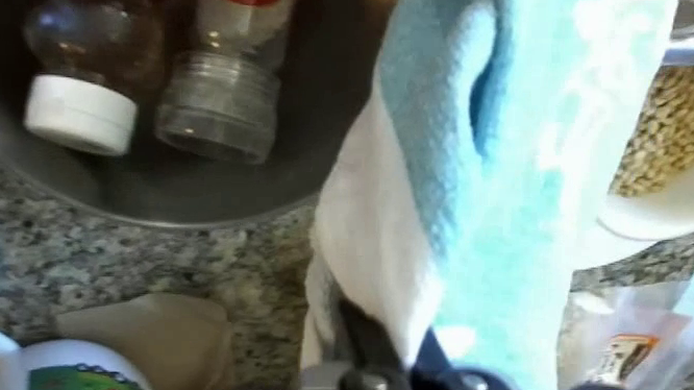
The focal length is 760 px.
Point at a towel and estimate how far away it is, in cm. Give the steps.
Position in the image: (529, 22)
Endpoints: (372, 88), (617, 164)
Span in pixels = sqrt((617 - 372)**2 + (164 - 88)**2) = 257 px
Physical span ~ 5.5 cm
Depth = focal length * physical span / span in pixels = 760 * 5.5 / 257 = 16.3 cm
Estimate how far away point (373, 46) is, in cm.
33.0
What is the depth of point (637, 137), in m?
0.44
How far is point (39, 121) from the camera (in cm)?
28.7
